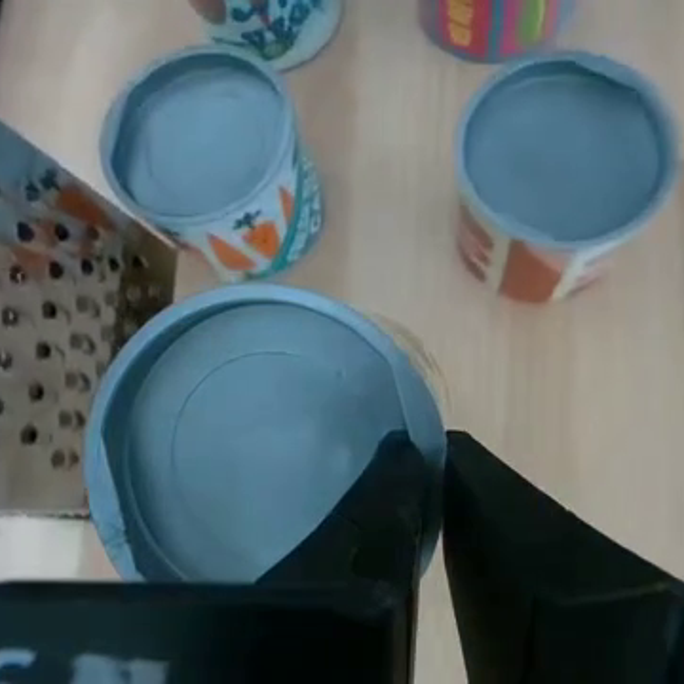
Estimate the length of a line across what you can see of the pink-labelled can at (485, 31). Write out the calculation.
Actual size ~ 5.4 cm
Edge pixels: (426, 31), (559, 31)
Size in pixels = 559 - 426 = 133 px
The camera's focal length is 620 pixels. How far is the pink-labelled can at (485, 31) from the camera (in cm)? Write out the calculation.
Depth = focal length * actual size / size in pixels = 620 * 5.4 / 133 = 25.2 cm
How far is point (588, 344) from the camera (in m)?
0.226
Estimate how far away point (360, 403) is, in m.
0.117
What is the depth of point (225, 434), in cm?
12.1
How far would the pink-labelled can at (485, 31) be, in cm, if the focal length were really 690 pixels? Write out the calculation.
Depth = focal length * actual size / size in pixels = 690 * 5.4 / 133 = 28.0 cm
